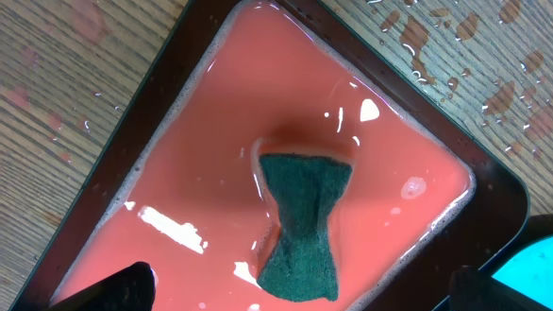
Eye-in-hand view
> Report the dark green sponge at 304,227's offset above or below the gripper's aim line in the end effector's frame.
Down by 3 cm.
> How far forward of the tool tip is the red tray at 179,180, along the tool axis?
9 cm.
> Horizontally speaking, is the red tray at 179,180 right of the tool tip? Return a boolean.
False
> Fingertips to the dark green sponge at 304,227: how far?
7 cm.
